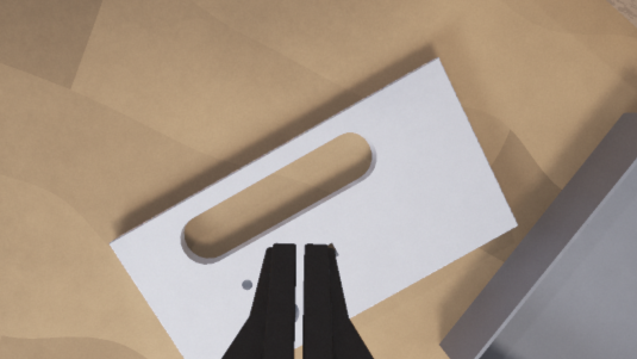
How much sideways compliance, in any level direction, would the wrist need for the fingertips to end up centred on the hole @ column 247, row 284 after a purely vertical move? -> 35 mm
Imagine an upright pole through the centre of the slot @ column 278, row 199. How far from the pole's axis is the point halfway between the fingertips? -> 7 mm
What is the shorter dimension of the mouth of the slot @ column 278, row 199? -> 21 mm
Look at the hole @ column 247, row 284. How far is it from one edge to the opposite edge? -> 5 mm
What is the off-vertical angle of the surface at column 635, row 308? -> 90°
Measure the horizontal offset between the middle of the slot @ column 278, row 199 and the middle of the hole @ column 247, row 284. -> 38 mm
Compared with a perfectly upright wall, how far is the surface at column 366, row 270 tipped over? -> 90°
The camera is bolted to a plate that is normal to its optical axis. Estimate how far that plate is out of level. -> 8°
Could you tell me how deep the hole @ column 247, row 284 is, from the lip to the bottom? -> 4 mm
